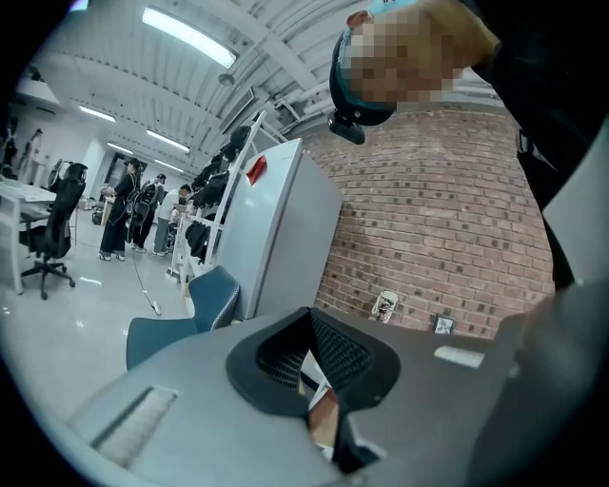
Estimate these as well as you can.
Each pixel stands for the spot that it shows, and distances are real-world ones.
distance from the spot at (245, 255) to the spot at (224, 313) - 261 millimetres.
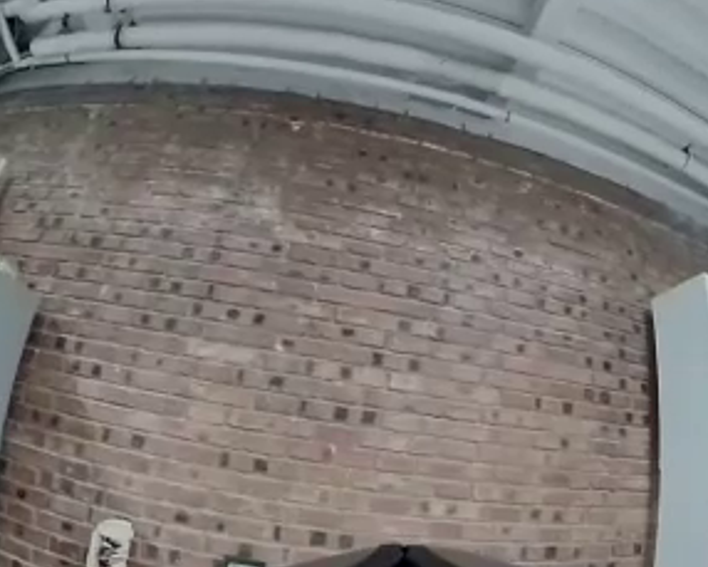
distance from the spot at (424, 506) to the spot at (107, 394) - 948 millimetres.
